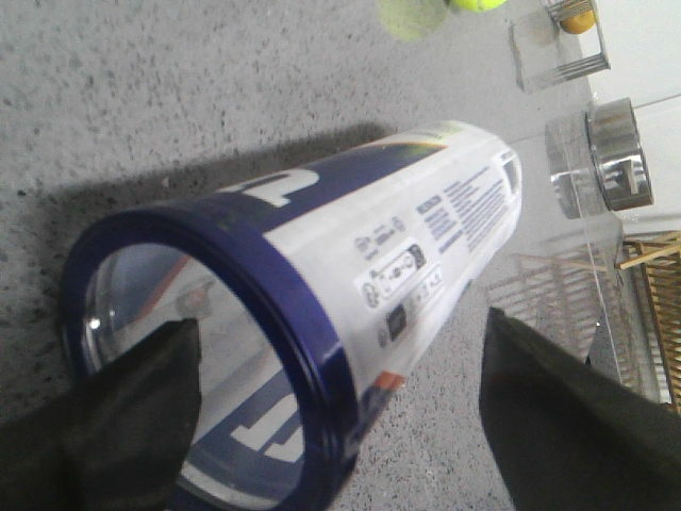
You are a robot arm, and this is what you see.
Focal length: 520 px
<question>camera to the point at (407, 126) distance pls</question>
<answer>339 mm</answer>
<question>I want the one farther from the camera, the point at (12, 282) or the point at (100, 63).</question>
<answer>the point at (100, 63)</answer>
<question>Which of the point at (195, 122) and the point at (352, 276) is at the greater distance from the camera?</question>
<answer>the point at (195, 122)</answer>
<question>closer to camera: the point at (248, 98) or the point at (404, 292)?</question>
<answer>the point at (404, 292)</answer>
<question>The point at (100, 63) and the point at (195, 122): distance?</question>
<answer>36 mm</answer>
